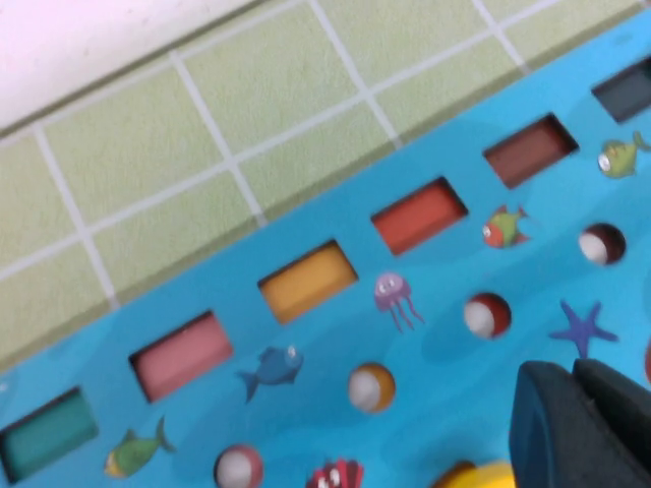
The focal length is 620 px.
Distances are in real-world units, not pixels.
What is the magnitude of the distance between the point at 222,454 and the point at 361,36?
5.43 inches

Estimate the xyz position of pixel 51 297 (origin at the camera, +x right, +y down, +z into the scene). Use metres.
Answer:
(-0.078, 0.013, 0.177)

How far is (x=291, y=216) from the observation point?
0.587 ft

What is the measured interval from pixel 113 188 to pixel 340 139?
0.233ft

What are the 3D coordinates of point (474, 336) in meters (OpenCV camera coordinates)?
(0.040, 0.023, 0.166)

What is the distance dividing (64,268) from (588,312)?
0.483ft

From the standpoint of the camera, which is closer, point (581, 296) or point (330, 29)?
point (581, 296)

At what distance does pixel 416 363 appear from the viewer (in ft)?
0.539

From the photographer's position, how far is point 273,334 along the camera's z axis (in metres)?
0.167

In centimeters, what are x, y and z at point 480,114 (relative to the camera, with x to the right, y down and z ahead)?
(4.7, -4.1, 18.9)

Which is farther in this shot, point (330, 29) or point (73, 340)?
point (330, 29)

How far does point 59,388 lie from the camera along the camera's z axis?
164mm

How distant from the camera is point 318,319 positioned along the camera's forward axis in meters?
0.169

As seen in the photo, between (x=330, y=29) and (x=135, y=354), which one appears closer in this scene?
(x=135, y=354)

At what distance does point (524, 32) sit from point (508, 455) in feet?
0.444

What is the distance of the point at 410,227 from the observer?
7.09 inches

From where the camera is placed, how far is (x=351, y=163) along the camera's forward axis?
19.1 centimetres

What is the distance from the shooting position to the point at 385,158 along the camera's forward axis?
185 mm

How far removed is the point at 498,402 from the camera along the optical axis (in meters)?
0.161

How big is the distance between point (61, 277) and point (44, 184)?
0.101ft

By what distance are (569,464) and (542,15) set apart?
173mm
